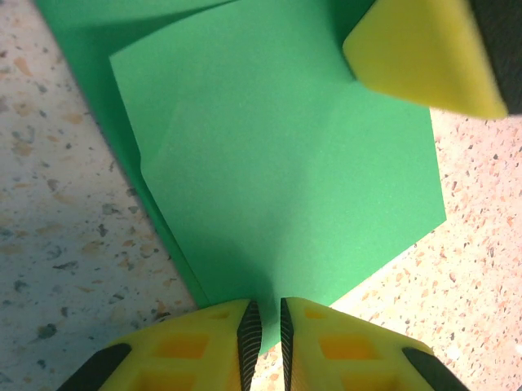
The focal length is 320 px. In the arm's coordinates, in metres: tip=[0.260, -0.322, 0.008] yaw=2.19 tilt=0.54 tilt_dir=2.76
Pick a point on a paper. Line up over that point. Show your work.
Paper: pixel (290, 177)
Going straight down, the gripper lands at: (264, 310)
Offset right in the image ≈ 0.007 m
Offset up in the image ≈ 0.039 m
Image right, in the arm's axes = (cos(yaw), sin(yaw)) = (cos(2.19), sin(2.19)) = (-0.580, 0.814)
Image up, in the arm's axes = (-sin(yaw), cos(yaw)) = (-0.814, -0.580)
Move = offset right × image right + offset up × image up = 0.007 × (-0.580, 0.814) + 0.039 × (-0.814, -0.580) = (-0.036, -0.017) m
Goal = tip + move = (0.260, -0.322) + (-0.036, -0.017) = (0.224, -0.339) m
Distance to move = √((-0.036)² + (-0.017)²) = 0.040 m
Lined up before the move (within 0.02 m)? 0.040 ≥ 0.02, so no
